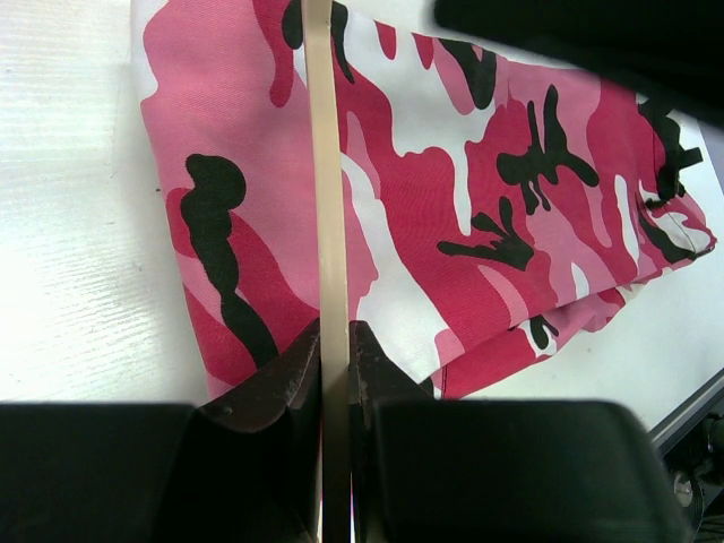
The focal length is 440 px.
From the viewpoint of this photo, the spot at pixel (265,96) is 190 mm away.
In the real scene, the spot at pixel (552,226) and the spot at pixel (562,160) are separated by 64 mm, point to point.
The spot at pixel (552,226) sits 332 mm from the camera.
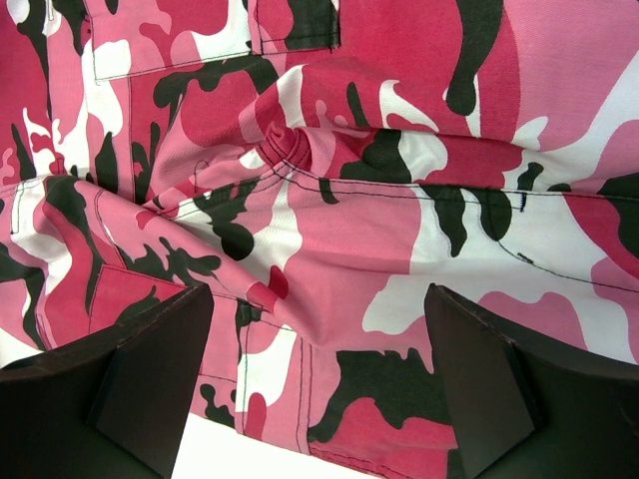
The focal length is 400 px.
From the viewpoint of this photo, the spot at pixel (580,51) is 161 mm away.
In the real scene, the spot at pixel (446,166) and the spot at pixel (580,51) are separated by 73 mm, point to point.
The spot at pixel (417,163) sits 212 mm from the camera.
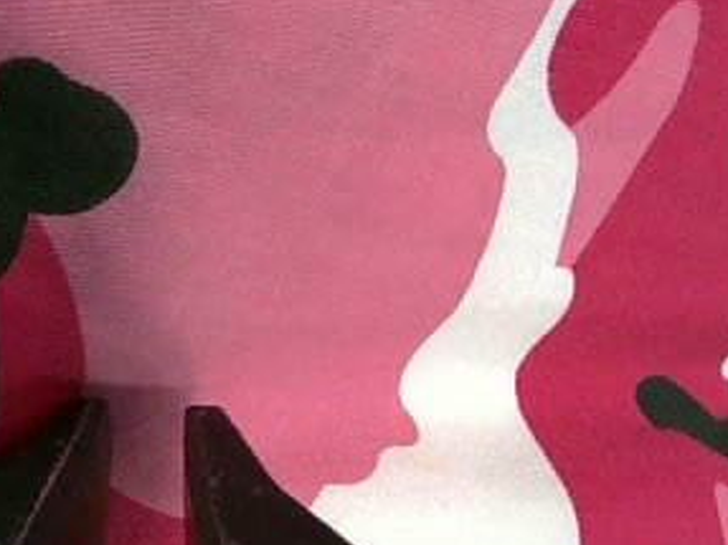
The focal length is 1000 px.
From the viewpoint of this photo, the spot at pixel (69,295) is 130 mm away.
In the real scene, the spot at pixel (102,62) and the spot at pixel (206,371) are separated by 52 mm, point to point.
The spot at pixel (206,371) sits 148 mm from the camera.
